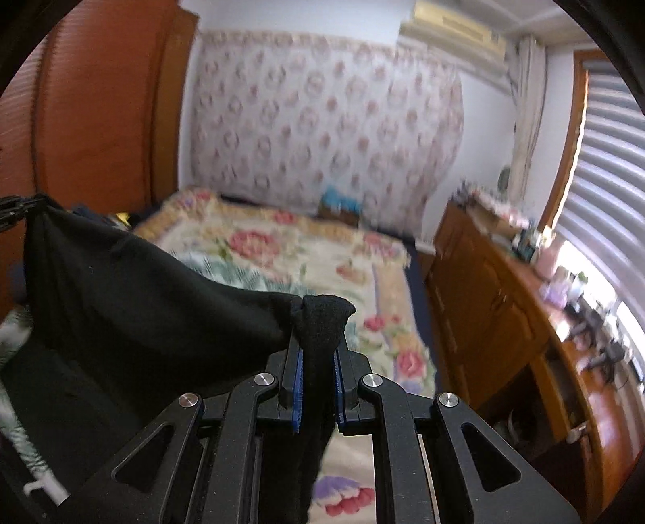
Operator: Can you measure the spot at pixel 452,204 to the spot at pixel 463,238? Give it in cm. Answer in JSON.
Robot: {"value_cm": 42}
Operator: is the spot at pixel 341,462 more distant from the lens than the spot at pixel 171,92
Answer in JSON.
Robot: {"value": false}
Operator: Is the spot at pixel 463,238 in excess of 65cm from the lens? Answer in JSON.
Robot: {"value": true}
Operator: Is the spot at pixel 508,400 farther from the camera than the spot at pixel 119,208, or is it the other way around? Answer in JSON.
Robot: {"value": "spot at pixel 119,208"}
